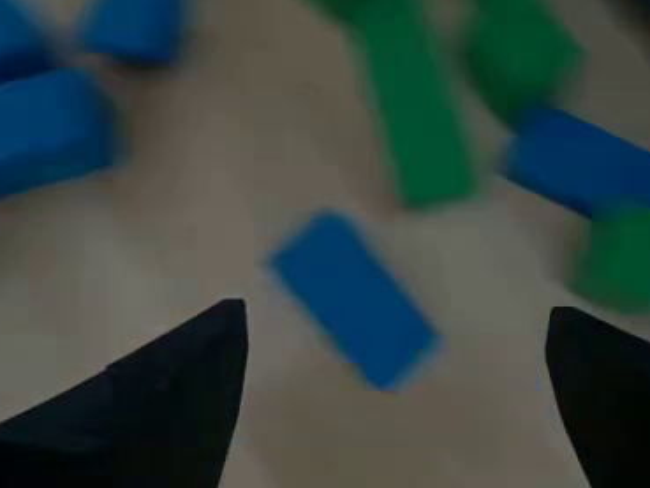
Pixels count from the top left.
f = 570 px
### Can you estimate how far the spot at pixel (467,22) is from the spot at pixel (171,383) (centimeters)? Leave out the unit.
21.7

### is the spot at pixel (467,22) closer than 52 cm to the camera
yep

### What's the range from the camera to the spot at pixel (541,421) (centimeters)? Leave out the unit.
20.4

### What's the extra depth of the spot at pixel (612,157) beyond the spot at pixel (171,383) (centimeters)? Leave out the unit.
13.4

